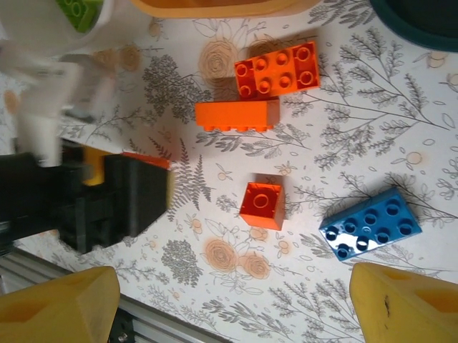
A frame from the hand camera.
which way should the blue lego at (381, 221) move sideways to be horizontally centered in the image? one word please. Left.
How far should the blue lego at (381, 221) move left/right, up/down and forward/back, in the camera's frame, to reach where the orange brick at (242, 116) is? Left: 0.099 m, up: 0.078 m, forward: 0.016 m.
